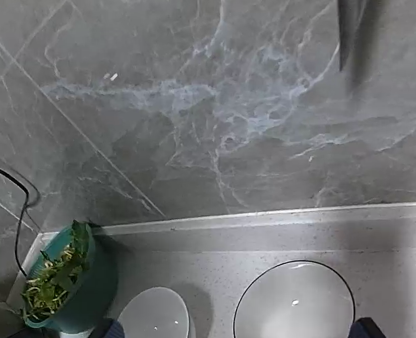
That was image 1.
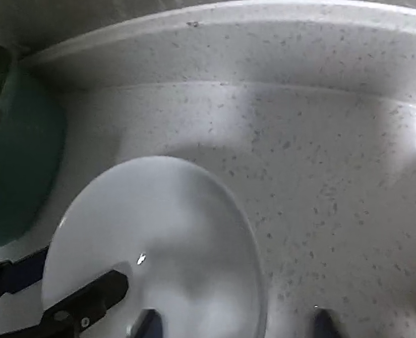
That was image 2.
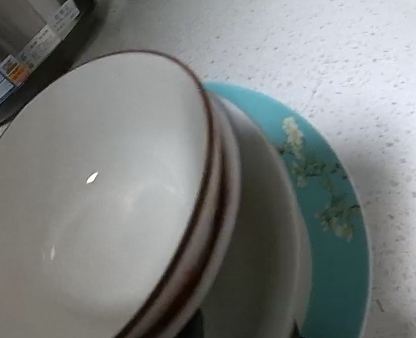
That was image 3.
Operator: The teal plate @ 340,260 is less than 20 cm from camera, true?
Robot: yes
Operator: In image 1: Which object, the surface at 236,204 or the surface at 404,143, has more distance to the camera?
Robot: surface at 236,204
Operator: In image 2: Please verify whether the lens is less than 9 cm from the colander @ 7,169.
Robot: no
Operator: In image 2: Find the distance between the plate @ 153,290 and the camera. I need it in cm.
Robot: 14.8
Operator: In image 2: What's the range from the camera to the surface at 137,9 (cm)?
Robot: 15.4
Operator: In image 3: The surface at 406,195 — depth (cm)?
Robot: 13.5
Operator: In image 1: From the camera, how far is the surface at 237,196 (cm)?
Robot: 30.4
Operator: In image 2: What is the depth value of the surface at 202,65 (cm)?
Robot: 17.6
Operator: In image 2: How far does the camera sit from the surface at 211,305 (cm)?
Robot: 13.2
